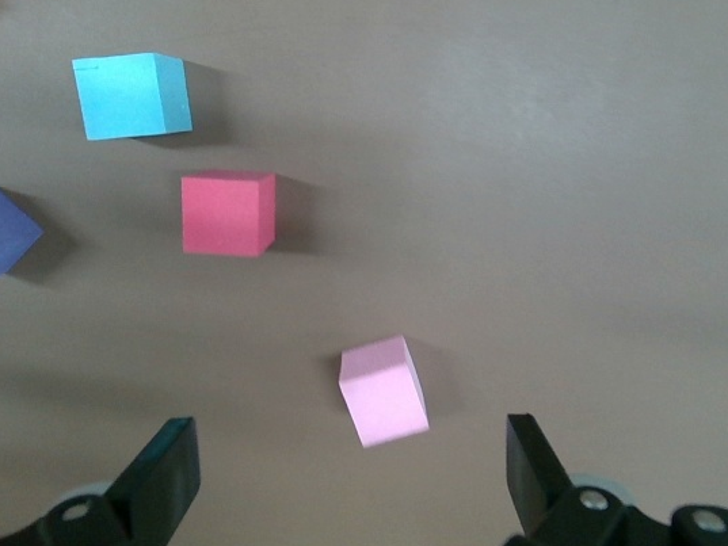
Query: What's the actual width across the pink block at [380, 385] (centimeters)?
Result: 6.1 centimeters, roughly.
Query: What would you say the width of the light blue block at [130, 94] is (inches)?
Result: Something like 3.0 inches.
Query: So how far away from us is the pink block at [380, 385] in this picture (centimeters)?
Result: 43.2 centimeters, roughly.
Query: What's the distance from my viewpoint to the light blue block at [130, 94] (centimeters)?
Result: The light blue block at [130, 94] sits about 38.6 centimeters away.
